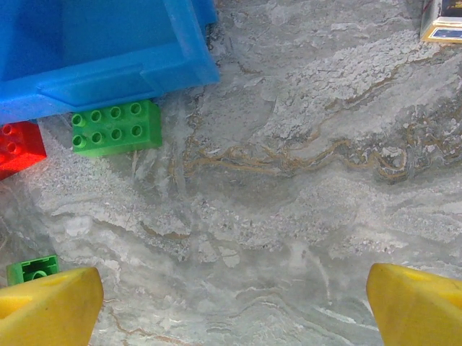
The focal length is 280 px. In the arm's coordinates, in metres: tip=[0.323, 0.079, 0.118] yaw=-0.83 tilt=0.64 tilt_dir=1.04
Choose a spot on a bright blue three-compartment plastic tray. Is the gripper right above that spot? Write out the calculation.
Bright blue three-compartment plastic tray: at (76, 55)
Going straight down, the gripper lands at: (267, 248)
Gap right in the image ≈ -0.154 m
Gap up in the image ≈ 0.160 m
Image right, in the arm's axes = (cos(yaw), sin(yaw)) = (cos(-0.83), sin(-0.83)) = (0.675, -0.738)
Image up, in the arm's axes = (-sin(yaw), cos(yaw)) = (0.738, 0.675)
Move = gap right · image right + gap up · image up = -0.154 · (0.675, -0.738) + 0.160 · (0.738, 0.675) = (0.014, 0.222) m
New position = tip + move = (0.323, 0.079) + (0.014, 0.222) = (0.337, 0.301) m
Length of the move = √(0.014² + 0.222²) = 0.222 m
Lined up (within 0.02 m)? 0.222 ≥ 0.02, so no
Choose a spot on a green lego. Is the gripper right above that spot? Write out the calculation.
Green lego: at (125, 127)
Going straight down, the gripper lands at: (267, 248)
Gap right in the image ≈ -0.095 m
Gap up in the image ≈ 0.087 m
Image right, in the arm's axes = (cos(yaw), sin(yaw)) = (cos(-0.83), sin(-0.83)) = (0.675, -0.738)
Image up, in the arm's axes = (-sin(yaw), cos(yaw)) = (0.738, 0.675)
Move = gap right · image right + gap up · image up = -0.095 · (0.675, -0.738) + 0.087 · (0.738, 0.675) = (0.000, 0.129) m
New position = tip + move = (0.323, 0.079) + (0.000, 0.129) = (0.323, 0.208) m
Length of the move = √(0.000² + 0.129²) = 0.129 m
Lined up (within 0.02 m)? 0.129 ≥ 0.02, so no
